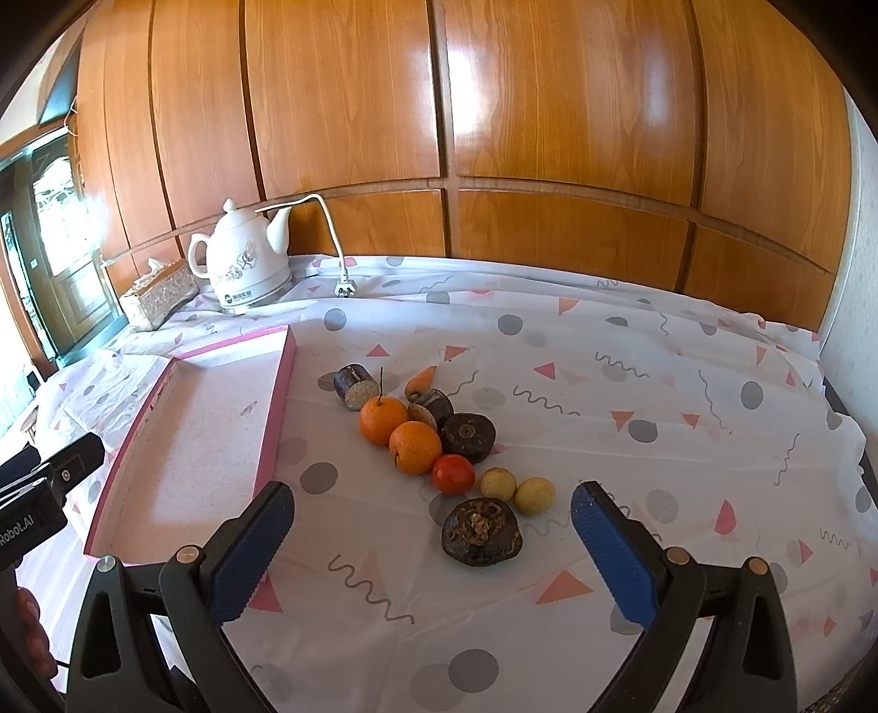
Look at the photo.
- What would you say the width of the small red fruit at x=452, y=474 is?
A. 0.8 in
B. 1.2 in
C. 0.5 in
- B. 1.2 in
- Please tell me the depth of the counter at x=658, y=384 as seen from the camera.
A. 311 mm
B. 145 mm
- A. 311 mm
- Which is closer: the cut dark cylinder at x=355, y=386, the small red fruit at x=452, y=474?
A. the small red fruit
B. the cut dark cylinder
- A. the small red fruit
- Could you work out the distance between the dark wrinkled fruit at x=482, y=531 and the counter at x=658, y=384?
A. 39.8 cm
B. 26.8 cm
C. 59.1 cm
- B. 26.8 cm
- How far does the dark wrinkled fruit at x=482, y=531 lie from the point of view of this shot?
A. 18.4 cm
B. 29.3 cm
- A. 18.4 cm
